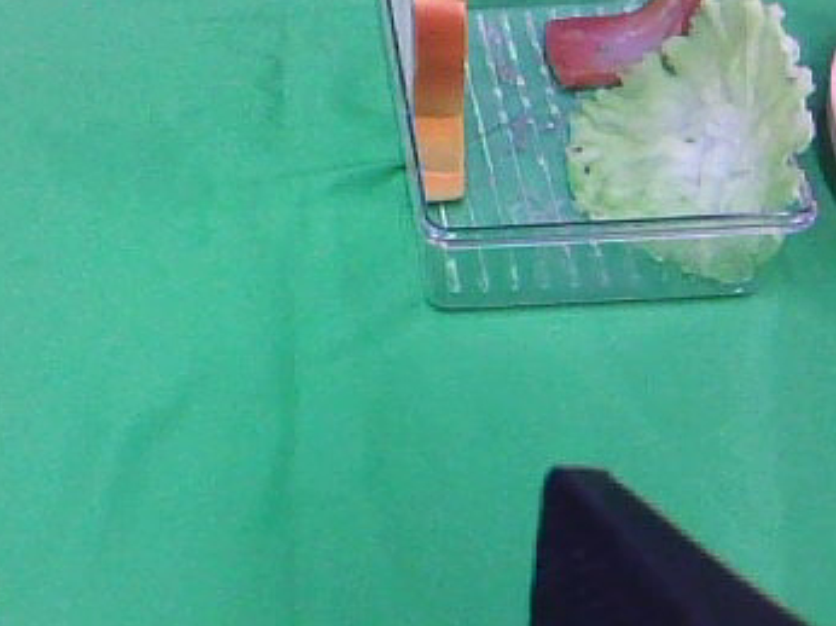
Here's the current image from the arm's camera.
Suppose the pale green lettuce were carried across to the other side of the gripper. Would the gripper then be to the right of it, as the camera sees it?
yes
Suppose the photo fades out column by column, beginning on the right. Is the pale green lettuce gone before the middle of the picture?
yes
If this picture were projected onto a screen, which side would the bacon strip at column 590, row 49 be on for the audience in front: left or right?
right
